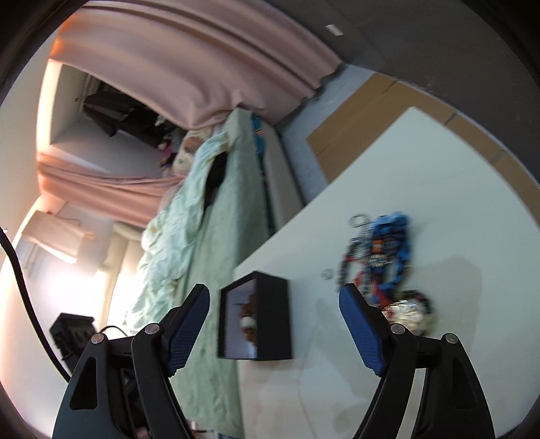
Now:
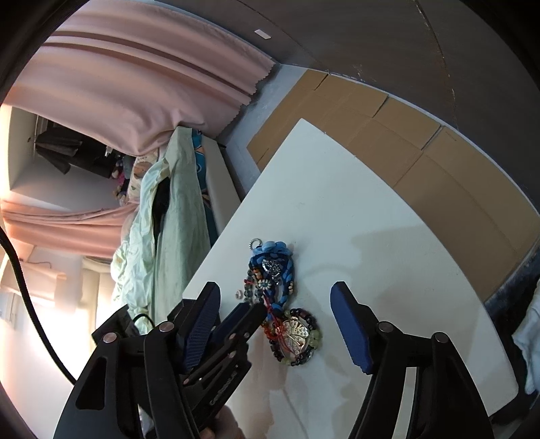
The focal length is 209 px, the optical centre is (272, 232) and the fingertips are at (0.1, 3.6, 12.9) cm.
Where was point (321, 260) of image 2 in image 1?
[442, 241]
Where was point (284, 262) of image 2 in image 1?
[401, 239]
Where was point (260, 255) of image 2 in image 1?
[386, 225]
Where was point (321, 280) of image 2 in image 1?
[441, 261]
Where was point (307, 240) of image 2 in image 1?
[427, 221]
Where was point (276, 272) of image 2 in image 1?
[390, 249]
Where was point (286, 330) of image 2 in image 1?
[393, 314]
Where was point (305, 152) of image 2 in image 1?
[420, 138]
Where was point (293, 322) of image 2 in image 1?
[403, 306]
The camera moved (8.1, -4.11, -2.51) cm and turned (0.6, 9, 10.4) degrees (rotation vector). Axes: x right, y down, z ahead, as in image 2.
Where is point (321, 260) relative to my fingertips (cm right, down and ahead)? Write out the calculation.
Match in image 1: (442, 241)
Lens distortion: too large to triangulate
Estimated depth ≈ 18.4 cm
Right of the camera = (x - centre x) * depth / focal length = (321 - 272) * 18.4 / 209 = 4.3 cm
Down from the camera = (y - centre y) * depth / focal length = (260 - 232) * 18.4 / 209 = 2.5 cm
Offset = (right, down, depth) - fingertips = (4.3, 2.5, 18.4) - (0.1, 3.6, 12.9) = (4.2, -1.1, 5.5) cm
Between the fingers? no
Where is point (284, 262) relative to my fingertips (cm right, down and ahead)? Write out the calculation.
Match in image 1: (401, 239)
Lens distortion: too large to triangulate
Estimated depth ≈ 20.6 cm
Right of the camera = (x - centre x) * depth / focal length = (284 - 272) * 20.6 / 209 = 1.2 cm
Down from the camera = (y - centre y) * depth / focal length = (262 - 232) * 20.6 / 209 = 3.0 cm
Offset = (right, down, depth) - fingertips = (1.2, 3.0, 20.6) - (0.1, 3.6, 12.9) = (1.1, -0.6, 7.7) cm
Between the fingers? no
